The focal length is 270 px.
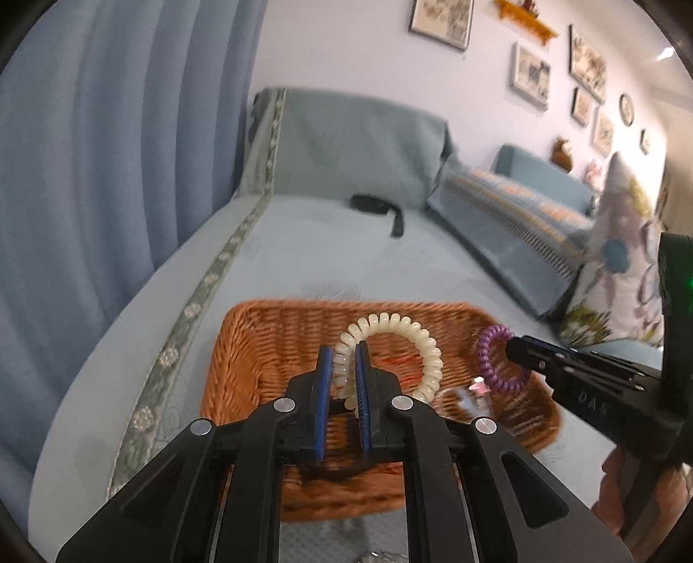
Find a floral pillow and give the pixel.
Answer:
(621, 276)

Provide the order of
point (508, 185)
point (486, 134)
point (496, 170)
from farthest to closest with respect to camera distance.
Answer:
point (496, 170), point (486, 134), point (508, 185)

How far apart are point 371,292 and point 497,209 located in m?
0.515

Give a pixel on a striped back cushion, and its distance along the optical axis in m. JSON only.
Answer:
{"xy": [521, 220], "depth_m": 0.572}

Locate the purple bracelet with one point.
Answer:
[490,354]

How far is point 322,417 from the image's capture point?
7.5 centimetres

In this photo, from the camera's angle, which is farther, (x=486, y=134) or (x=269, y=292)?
(x=486, y=134)

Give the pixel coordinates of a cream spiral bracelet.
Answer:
(414, 335)

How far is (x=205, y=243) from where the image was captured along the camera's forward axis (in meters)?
0.523

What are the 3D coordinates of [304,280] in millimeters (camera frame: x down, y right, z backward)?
(-2, -66, -427)

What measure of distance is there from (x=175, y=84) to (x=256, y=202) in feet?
1.640

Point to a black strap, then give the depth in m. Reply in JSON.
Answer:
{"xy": [380, 208], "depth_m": 0.918}

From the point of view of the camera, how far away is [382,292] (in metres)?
0.426

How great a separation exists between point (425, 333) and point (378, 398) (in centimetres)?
6.1

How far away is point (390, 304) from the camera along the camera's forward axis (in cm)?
28.1

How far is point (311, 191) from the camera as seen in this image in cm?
97.1

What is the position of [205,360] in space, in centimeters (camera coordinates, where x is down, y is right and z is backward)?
(8.5, -15.2, -25.4)

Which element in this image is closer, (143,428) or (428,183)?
(143,428)

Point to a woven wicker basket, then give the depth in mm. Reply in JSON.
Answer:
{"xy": [265, 341], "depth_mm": 254}

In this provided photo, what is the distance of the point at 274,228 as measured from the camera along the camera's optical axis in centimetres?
62.8

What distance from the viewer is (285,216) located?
0.729 meters

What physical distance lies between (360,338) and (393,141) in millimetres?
1020

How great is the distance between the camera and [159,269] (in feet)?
1.375
